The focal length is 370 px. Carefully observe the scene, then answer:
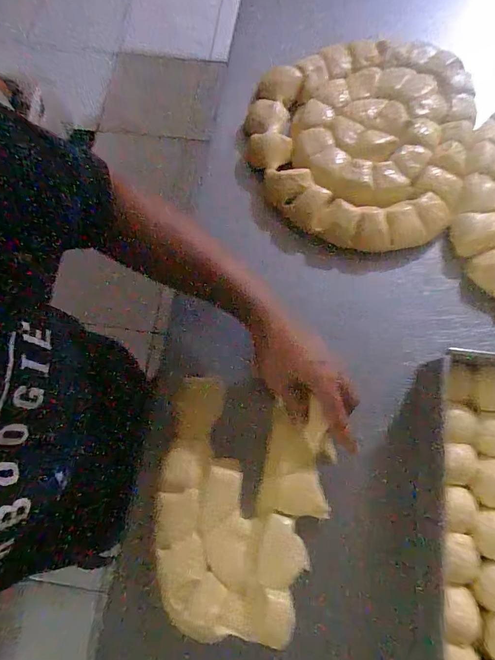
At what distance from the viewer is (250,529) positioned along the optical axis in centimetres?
35.5

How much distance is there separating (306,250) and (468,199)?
0.188m

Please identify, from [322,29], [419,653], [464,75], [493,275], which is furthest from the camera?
[322,29]

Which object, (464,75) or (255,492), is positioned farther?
(464,75)

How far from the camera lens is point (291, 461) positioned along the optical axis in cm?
36.3

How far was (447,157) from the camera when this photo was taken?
0.428 meters

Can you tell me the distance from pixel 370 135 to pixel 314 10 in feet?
1.397

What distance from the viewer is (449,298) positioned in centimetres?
42.1

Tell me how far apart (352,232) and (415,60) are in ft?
0.814

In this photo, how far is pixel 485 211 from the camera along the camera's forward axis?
421 mm

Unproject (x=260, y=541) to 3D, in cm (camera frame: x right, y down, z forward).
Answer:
(1.3, 19.8, 35.1)

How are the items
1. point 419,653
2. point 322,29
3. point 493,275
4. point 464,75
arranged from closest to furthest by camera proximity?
point 419,653, point 493,275, point 464,75, point 322,29

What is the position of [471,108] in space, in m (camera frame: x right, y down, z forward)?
(0.266, -0.263, 0.447)

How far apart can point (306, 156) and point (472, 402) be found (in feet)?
1.044

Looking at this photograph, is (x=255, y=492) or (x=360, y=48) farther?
(x=360, y=48)

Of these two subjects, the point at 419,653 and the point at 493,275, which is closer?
the point at 419,653

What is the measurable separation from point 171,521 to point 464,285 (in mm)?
396

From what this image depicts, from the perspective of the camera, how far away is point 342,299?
0.428m

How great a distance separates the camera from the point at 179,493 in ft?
1.164

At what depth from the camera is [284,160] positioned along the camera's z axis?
451mm

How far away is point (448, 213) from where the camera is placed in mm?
422

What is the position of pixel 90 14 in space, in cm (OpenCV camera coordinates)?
(-16.3, -32.8, 38.8)

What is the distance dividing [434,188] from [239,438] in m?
0.350
